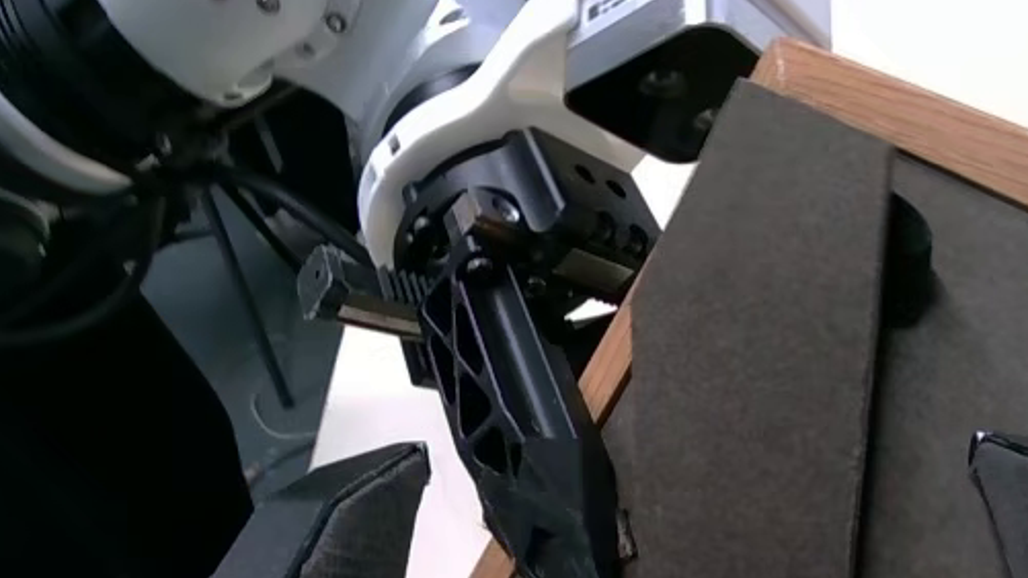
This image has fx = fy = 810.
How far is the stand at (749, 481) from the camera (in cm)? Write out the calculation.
Actual size ~ 3.5 cm
Opposite edges: (628, 470), (861, 493)
Apparent size = sqrt((861 - 628)**2 + (493 - 470)**2) = 234 px
Distance = focal length * actual size / apparent size = 810 * 3.5 / 234 = 12.1 cm
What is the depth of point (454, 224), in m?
0.16
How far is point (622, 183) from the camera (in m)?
0.18
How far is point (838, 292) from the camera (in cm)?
11.5
